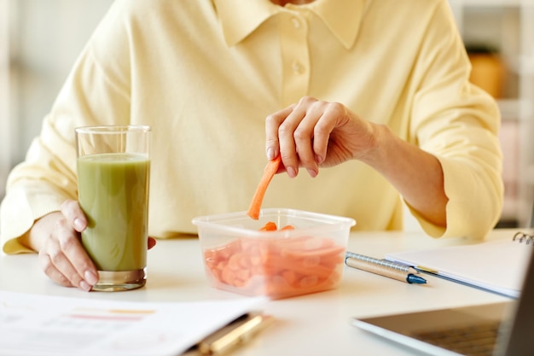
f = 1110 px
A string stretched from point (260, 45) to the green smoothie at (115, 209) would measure 518 mm.
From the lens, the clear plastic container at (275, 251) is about 1070 mm away.
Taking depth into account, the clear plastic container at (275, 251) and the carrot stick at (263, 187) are 102 mm apart.
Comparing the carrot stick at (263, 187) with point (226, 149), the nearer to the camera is the carrot stick at (263, 187).
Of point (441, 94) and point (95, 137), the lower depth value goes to point (95, 137).
